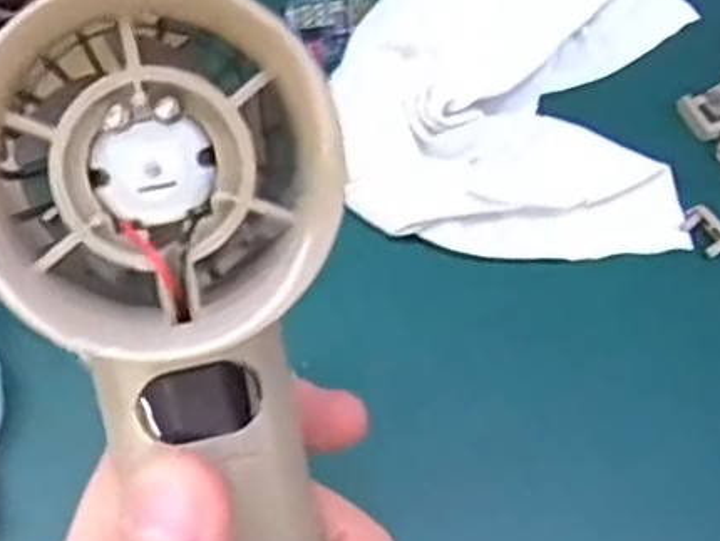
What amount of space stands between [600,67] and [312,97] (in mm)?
233

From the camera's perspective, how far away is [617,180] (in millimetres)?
339

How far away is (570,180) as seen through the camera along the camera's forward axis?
0.338 meters

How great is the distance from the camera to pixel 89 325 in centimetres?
15.5

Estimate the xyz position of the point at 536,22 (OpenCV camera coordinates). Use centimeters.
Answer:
(6.5, -9.2, 36.9)

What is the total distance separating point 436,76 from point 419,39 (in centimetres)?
1.5

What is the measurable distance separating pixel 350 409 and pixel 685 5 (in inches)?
10.05

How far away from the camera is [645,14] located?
1.228 feet

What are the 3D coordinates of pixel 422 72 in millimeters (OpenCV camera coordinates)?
(21, -67, 336)

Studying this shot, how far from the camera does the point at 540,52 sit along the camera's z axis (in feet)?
1.194

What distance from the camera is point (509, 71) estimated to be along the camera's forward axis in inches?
13.94

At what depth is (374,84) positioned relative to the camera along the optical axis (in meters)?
0.336

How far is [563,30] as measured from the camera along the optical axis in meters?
0.371

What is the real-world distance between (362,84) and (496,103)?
0.049 m

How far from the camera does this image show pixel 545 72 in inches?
14.23

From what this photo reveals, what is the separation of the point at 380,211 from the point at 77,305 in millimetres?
185

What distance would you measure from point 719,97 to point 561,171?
2.59 inches

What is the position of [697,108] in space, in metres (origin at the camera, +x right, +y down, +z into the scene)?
(0.119, -0.057, 0.353)
